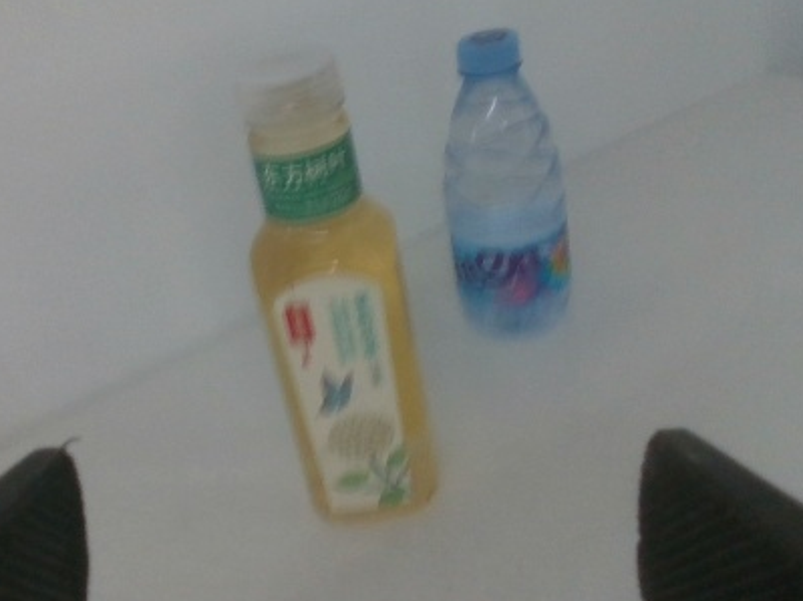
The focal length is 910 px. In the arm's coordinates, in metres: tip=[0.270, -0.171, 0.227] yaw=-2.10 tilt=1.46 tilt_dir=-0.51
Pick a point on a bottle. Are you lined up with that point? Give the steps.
Bottle: at (504, 185)
Spot straight below the gripper: below the picture
Offset right in the picture ≈ 0.068 m
Offset up in the picture ≈ 0.345 m
Picture right, in the arm's axes = (cos(yaw), sin(yaw)) = (cos(-2.10), sin(-2.10)) = (-0.505, -0.863)
Picture up, in the arm's axes = (-sin(yaw), cos(yaw)) = (0.863, -0.505)
Move = offset right * picture right + offset up * picture up = 0.068 * (-0.505, -0.863) + 0.345 * (0.863, -0.505) = (0.263, -0.233) m
Target = tip + move = (0.270, -0.171) + (0.263, -0.233) = (0.533, -0.404) m
Length of the move = sqrt(0.263^2 + (-0.233)^2) = 0.351 m
Lined up (within 0.02 m)? 0.351 >= 0.02, so no
